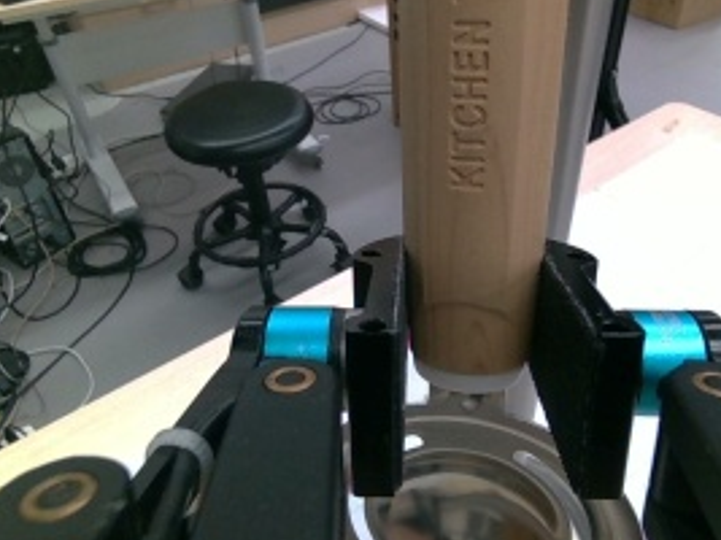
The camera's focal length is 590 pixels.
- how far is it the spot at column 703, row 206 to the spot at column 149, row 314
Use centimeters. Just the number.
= 130.7
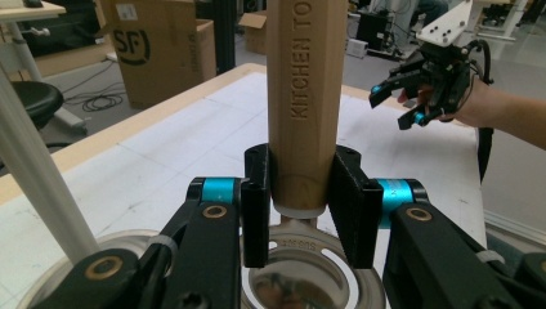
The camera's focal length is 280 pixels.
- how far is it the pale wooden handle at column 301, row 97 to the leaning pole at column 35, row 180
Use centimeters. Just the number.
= 16.1
